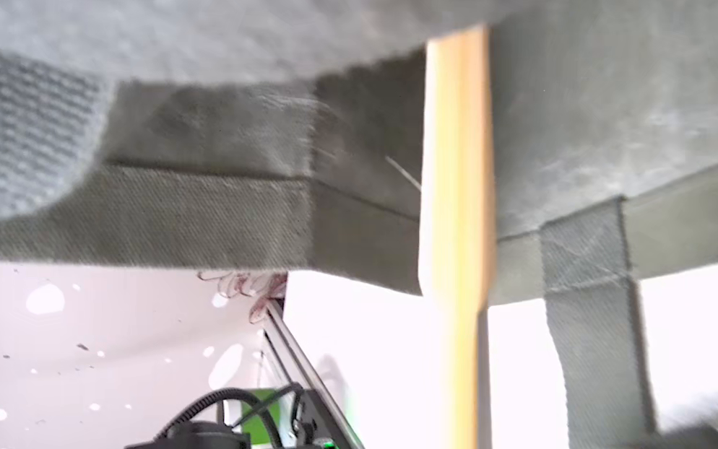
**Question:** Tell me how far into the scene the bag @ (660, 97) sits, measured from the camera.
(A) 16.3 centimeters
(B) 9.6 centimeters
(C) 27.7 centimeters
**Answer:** (A) 16.3 centimeters

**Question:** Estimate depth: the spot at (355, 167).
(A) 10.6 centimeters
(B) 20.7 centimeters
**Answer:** (B) 20.7 centimeters

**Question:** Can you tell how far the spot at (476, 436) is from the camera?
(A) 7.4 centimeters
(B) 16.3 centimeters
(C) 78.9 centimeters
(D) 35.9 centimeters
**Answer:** (A) 7.4 centimeters

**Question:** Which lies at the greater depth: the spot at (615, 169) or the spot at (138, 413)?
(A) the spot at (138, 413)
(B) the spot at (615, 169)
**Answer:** (A) the spot at (138, 413)

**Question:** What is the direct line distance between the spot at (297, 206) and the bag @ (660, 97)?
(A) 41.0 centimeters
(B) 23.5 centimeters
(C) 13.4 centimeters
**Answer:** (C) 13.4 centimeters

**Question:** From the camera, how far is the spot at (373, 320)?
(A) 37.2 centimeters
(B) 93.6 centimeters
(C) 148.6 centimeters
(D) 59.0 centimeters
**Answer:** (A) 37.2 centimeters

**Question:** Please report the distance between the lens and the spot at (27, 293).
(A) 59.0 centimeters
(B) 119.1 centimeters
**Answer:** (A) 59.0 centimeters

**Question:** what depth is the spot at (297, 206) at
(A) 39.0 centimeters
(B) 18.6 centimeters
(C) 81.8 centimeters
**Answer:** (B) 18.6 centimeters

